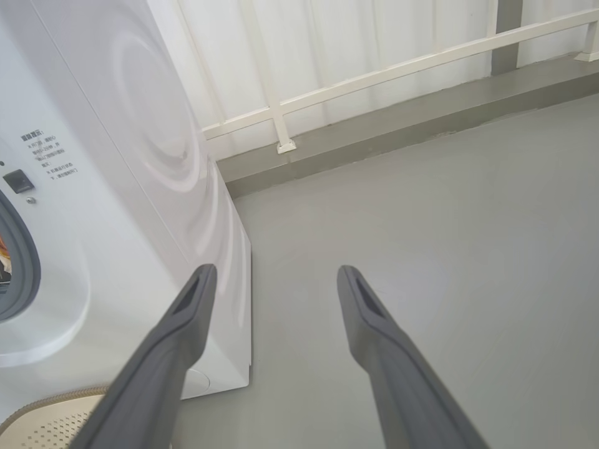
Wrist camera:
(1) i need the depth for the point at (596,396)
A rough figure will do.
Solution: Approx. 16 in.
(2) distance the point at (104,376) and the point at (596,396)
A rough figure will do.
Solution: Approx. 28 in.
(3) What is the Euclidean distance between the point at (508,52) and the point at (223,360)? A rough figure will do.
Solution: Approx. 59 in.
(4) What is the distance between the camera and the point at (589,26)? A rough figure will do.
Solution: Approx. 45 in.
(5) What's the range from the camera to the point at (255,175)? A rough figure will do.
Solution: Approx. 45 in.
